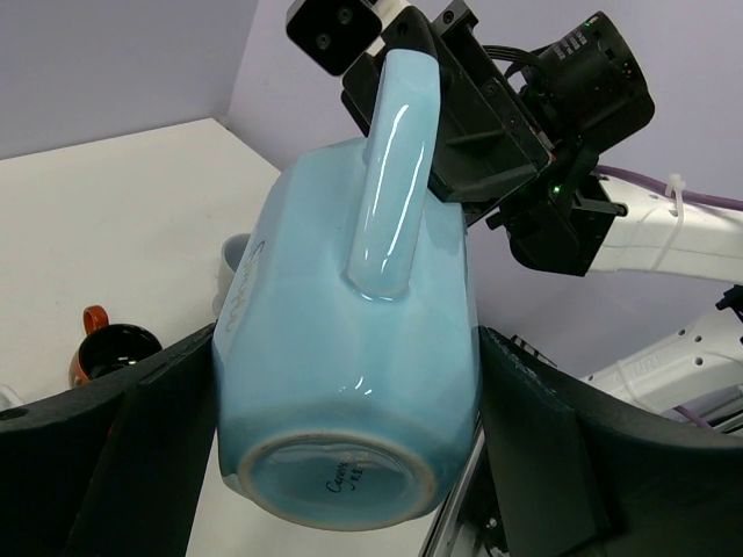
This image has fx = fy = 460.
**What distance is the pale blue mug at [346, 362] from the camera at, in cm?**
9.9 cm

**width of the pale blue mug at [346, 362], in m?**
0.069 m

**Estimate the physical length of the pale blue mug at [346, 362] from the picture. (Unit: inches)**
4.6 in

